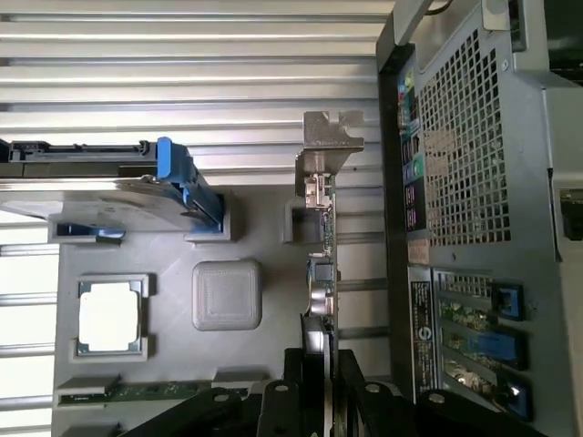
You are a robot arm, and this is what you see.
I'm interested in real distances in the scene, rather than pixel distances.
How far is it from pixel <278, 203> over to pixel <173, 106>? Round it. 0.12 m
From this vantage point, how far off is the grey tray at <173, 365>? Round it. 0.28 m
What's the length of the vector from the grey tray at <173, 365> to pixel <582, 326>? Round it. 0.26 m
Pixel <582, 326> and pixel <353, 170>: which of them is farther from the lens? pixel <353, 170>
Does pixel <218, 377> fall at a range of less than 0.1 m from the camera? Write 1 for yes and 0 for no. 0
Is the camera more than 0.2 m away from pixel <173, 106>? Write 1 for yes and 0 for no. 1
